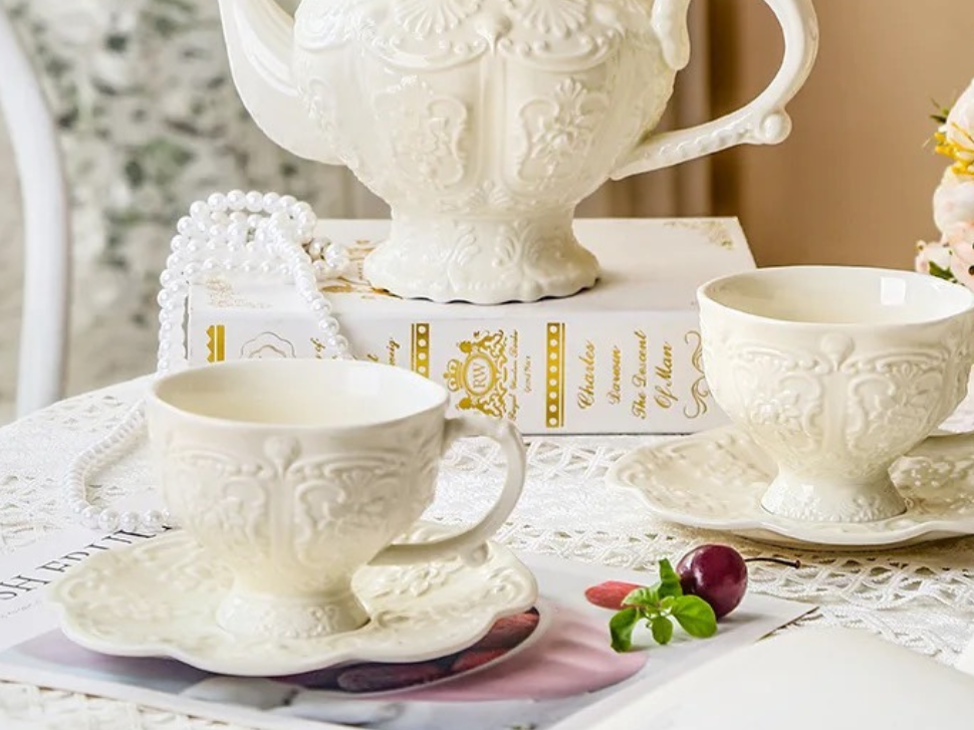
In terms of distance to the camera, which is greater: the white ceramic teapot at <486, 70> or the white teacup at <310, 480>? It's the white ceramic teapot.
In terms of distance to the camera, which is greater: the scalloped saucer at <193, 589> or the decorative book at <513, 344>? It's the decorative book.
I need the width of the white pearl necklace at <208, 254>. About 8.3 centimetres.
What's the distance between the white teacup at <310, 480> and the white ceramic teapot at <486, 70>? Around 28.3 centimetres, point to point.
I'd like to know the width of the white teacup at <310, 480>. Roughly 10.7 centimetres.
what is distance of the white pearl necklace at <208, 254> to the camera About 110.9 centimetres from the camera.
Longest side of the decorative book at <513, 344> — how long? My estimate is 19.9 centimetres.
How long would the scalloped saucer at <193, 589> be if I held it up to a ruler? Around 14.2 centimetres, longest side.
